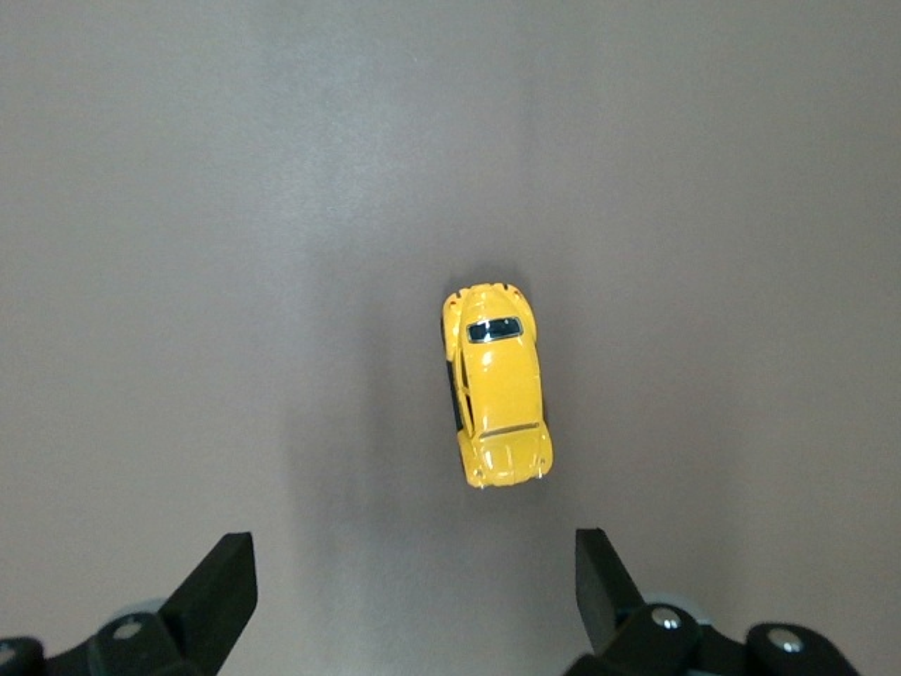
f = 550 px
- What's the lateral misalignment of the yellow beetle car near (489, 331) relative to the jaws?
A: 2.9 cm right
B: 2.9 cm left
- A
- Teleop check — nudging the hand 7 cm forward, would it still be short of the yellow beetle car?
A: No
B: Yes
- B
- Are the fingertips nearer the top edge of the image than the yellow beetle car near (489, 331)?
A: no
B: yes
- A
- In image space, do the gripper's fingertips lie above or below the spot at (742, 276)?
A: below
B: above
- A
